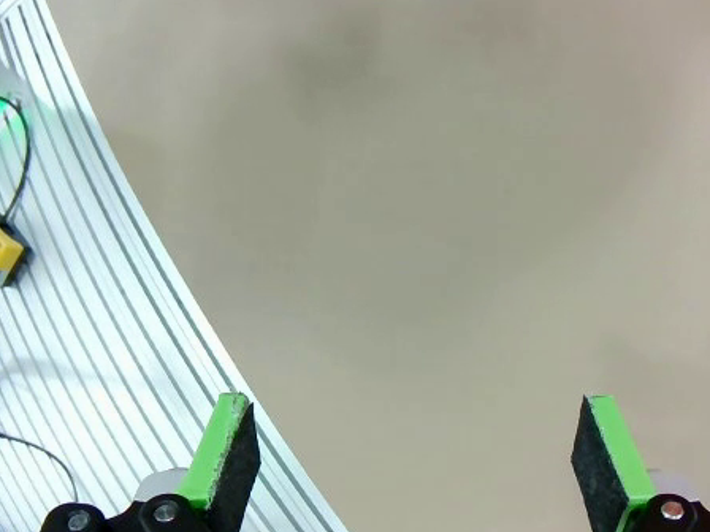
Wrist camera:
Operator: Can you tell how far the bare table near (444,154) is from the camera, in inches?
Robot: ~18.0in.
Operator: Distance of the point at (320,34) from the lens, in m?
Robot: ~0.487m.
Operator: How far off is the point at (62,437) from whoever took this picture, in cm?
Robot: ~67.9cm.
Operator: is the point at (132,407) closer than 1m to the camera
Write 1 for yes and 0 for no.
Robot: 1
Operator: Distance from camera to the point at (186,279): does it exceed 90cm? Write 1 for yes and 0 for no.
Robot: 0
